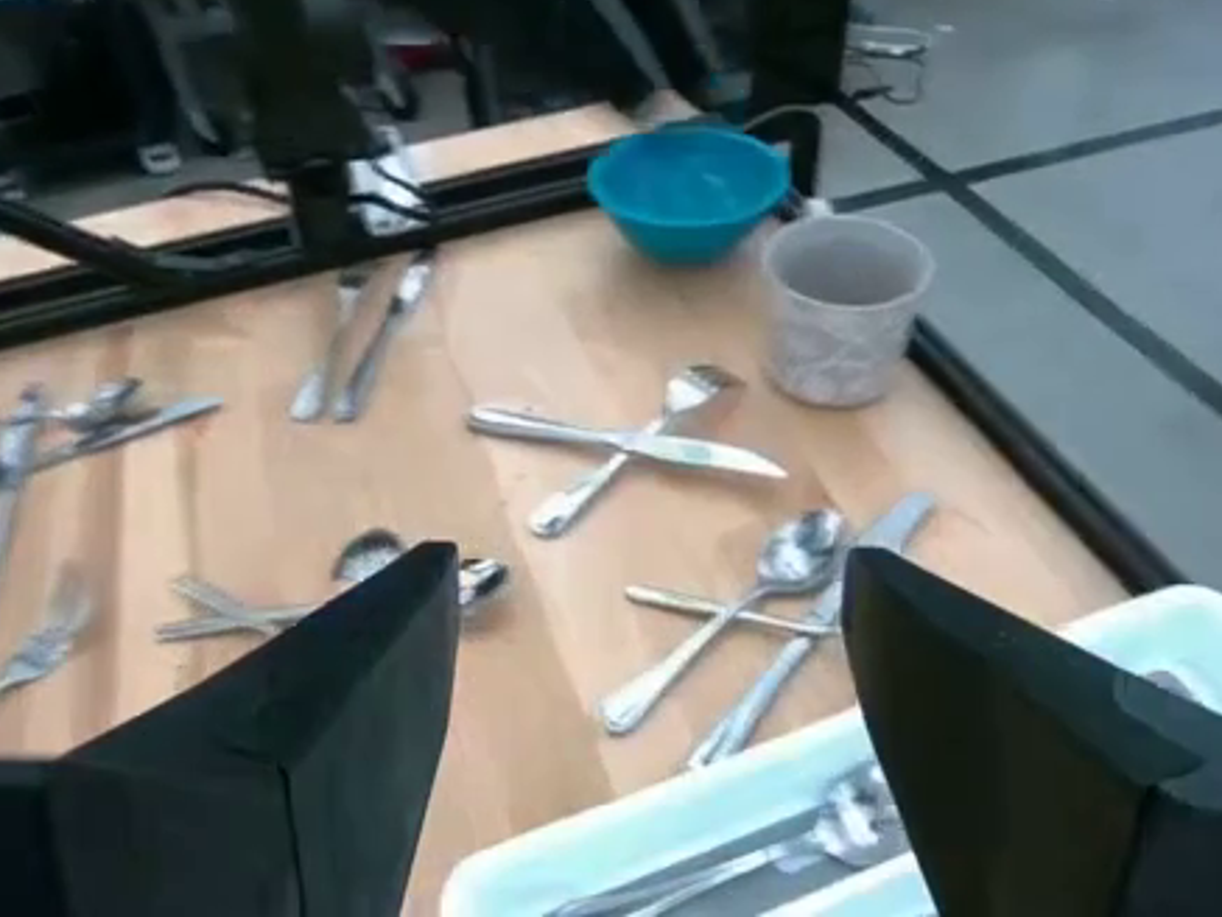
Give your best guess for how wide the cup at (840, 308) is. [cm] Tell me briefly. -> The estimated width of the cup at (840, 308) is 8.8 cm.
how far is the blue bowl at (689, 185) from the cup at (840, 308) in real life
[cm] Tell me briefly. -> The distance from the cup at (840, 308) to the blue bowl at (689, 185) is 26.2 cm.
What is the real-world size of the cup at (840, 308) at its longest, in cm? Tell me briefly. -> The overall length of the cup at (840, 308) works out to 12.7 cm.
